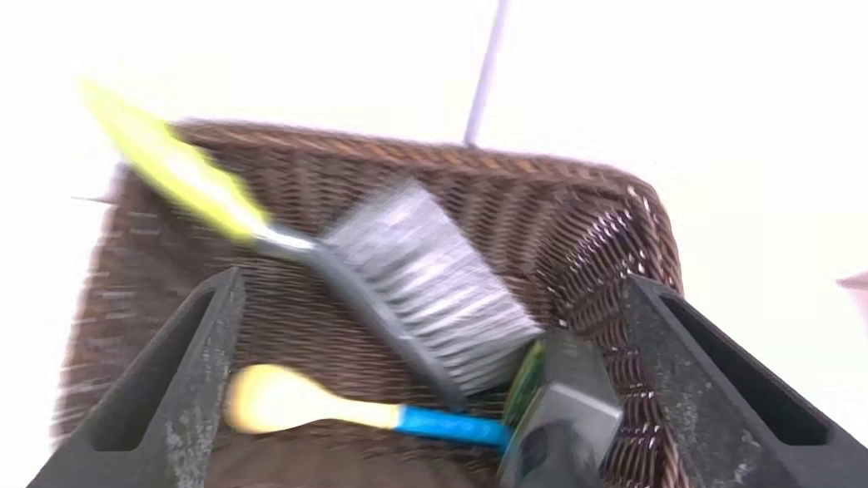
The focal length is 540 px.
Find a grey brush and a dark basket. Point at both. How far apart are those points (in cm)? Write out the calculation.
Grey brush: at (395, 260), depth ≈ 29.6 cm
Dark basket: at (562, 219), depth ≈ 32.1 cm
Difference in the image plane ≈ 10.4 cm
Depth difference = 32.1 − 29.6 = 2.5 cm
Distance = √(difference in the image plane² + depth difference²) = √(10.4² + 2.5²) = 10.7 cm
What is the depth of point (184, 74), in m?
0.276
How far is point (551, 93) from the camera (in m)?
0.255
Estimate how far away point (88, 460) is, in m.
0.069
